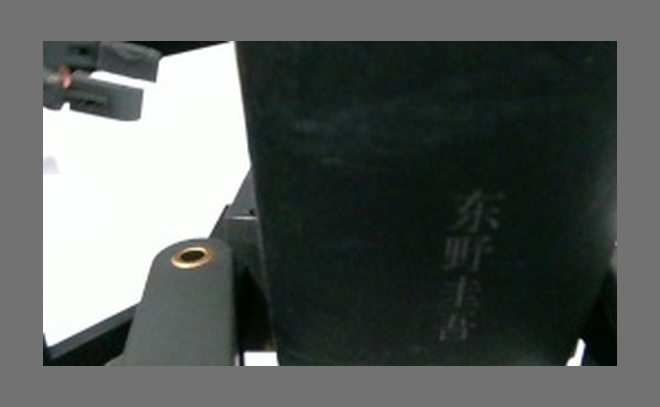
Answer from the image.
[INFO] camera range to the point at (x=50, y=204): 13.1in
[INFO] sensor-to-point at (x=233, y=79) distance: 19.5in
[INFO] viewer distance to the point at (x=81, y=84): 10.6in
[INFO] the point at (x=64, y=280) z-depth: 10.9in
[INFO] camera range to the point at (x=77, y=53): 11.6in
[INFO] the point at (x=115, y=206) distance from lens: 13.0in
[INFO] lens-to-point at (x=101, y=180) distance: 13.9in
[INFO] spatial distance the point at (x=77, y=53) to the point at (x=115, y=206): 4.0in
